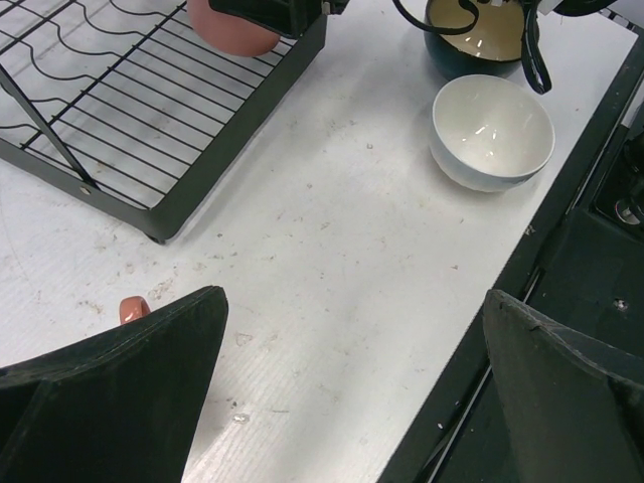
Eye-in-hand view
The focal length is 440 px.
### Is the white bowl seen at 494,131 right of the gripper or left of it? Format: JSON
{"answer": "right"}

### Side of the pink mug seen at 242,39 with respect to the end effector: left or right? Format: JSON
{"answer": "left"}

### What distance lies between the dish rack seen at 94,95 and the tips of the gripper, in mm? Format: JSON
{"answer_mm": 416}

### The dark bowl seen at 455,49 is on the left or the right of the end effector? Format: JSON
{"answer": "right"}

### What's the distance from my viewpoint to the white bowl seen at 494,131, in mm? Format: JSON
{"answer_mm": 438}

### Looking down the gripper's axis, how far ahead of the tips is the pink mug seen at 242,39, in mm? Format: JSON
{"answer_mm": 281}

